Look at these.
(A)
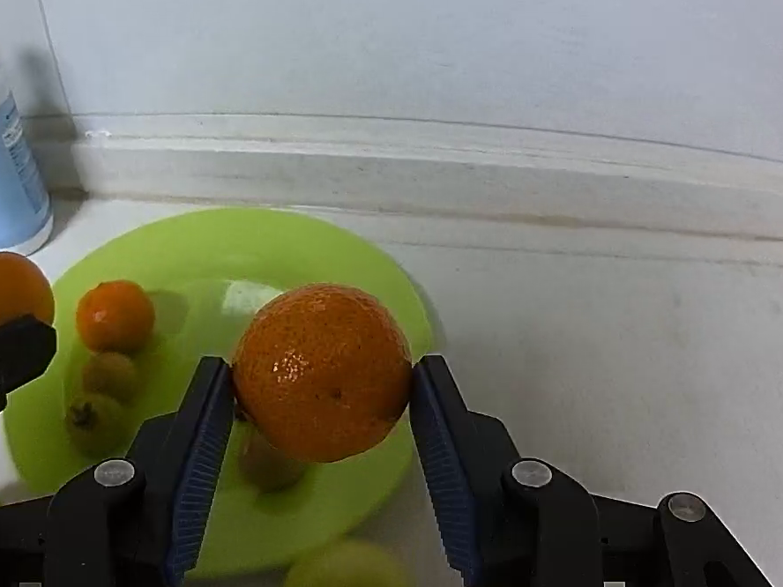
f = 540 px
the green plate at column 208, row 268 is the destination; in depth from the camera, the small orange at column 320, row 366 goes farther
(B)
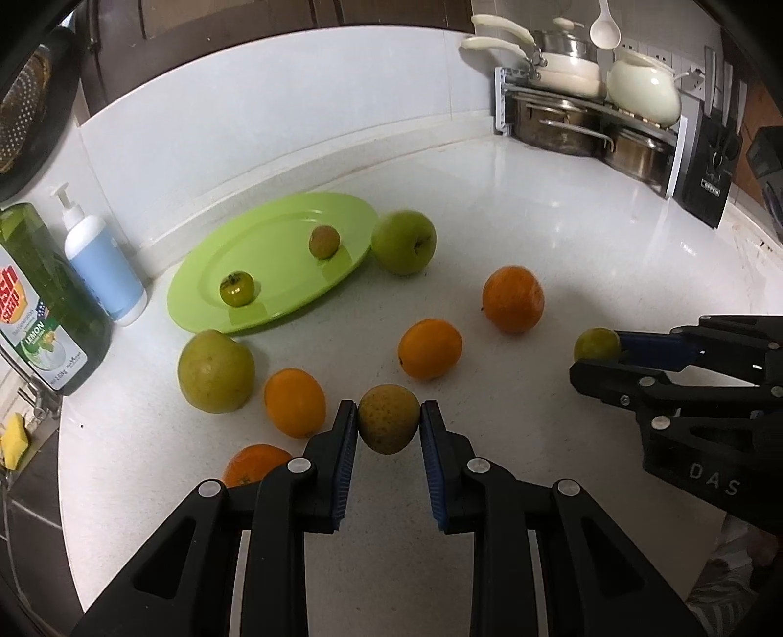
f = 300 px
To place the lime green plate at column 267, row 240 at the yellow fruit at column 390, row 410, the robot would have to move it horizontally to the right in the image.
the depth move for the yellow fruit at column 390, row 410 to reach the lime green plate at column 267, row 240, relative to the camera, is farther
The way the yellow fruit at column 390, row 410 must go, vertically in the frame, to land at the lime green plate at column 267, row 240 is up.
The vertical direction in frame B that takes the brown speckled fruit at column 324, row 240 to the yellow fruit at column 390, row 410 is down.
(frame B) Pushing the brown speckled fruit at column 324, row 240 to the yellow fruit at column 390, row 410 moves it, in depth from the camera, closer
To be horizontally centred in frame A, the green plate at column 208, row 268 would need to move right.
